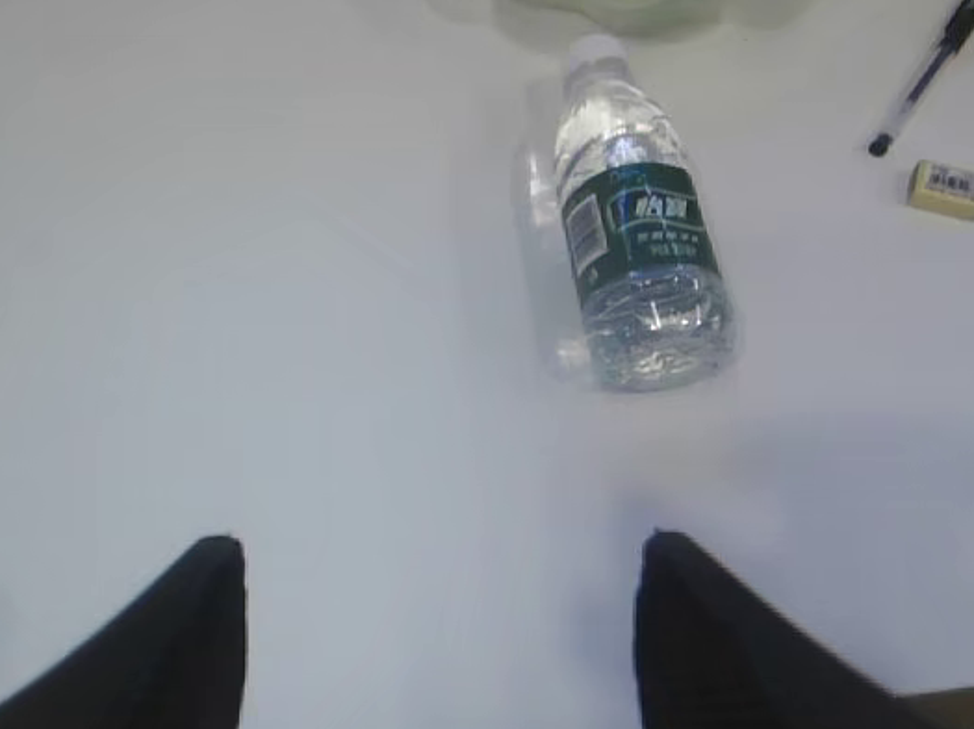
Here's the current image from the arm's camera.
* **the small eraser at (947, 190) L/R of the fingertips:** right
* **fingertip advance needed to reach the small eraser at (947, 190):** 0.333 meters
